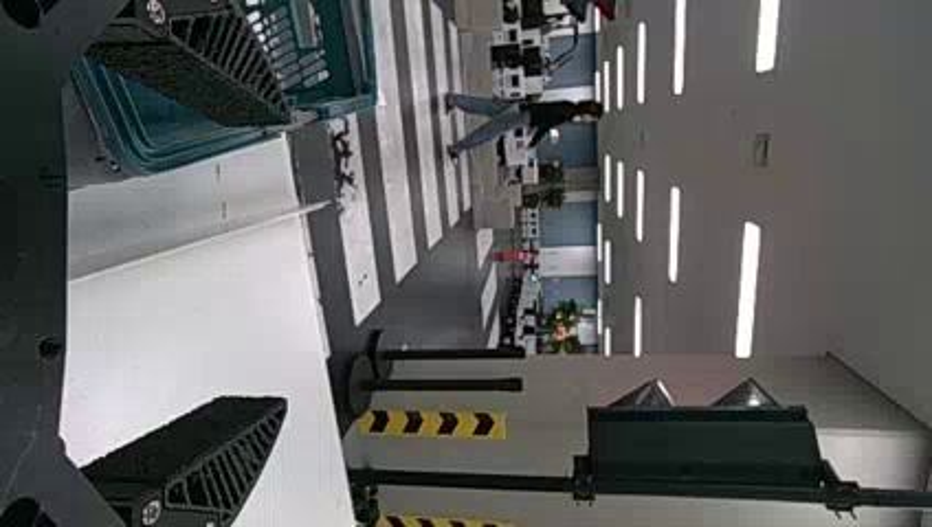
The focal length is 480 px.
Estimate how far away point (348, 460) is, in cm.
242.6
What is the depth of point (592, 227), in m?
11.998
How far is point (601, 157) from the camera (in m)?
11.822
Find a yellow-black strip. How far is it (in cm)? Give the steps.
Location: (416, 422)
Opposite edges: (359, 424), (504, 424)
Span in the image = 504 - 359 = 145 px
True span ~ 77.9 cm
Distance from the camera = focal length * true span / span in the image = 480 * 77.9 / 145 = 257.9 cm
